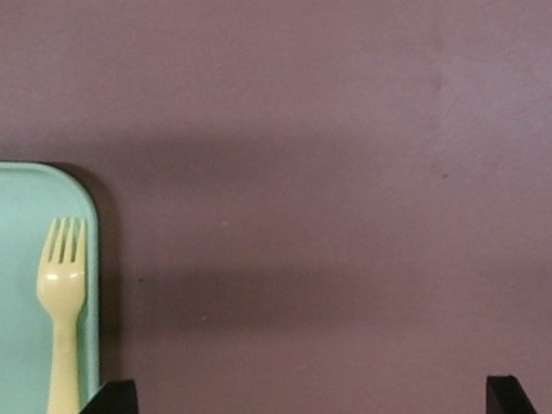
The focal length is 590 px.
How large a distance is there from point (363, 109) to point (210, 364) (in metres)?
0.167

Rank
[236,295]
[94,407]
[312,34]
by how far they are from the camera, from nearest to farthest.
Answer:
[94,407], [312,34], [236,295]

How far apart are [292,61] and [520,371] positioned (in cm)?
21.7

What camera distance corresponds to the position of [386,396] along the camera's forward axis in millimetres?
337

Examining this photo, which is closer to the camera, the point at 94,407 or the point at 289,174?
the point at 94,407

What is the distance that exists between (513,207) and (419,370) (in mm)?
107

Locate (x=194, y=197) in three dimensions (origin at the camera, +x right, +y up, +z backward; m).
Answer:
(-0.044, 0.005, -0.334)

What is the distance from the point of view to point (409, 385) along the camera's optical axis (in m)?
0.335

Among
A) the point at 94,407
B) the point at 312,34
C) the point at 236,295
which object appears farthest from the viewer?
the point at 236,295

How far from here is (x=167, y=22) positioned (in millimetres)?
324

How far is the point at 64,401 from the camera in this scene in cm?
34.7

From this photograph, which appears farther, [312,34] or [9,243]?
[9,243]

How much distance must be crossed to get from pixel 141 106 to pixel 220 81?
0.045m

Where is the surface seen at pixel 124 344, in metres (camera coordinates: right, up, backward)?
(-0.083, -0.077, -0.349)

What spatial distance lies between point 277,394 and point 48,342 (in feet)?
0.426

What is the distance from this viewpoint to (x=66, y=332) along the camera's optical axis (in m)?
0.341

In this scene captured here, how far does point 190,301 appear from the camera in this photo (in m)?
0.342

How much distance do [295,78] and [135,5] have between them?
0.095m

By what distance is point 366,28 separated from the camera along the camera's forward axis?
0.313m

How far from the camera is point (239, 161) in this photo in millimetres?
329

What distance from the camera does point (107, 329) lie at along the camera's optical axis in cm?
34.9

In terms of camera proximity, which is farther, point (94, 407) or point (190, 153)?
point (190, 153)

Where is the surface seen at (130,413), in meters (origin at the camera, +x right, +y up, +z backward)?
(-0.035, -0.051, -0.154)
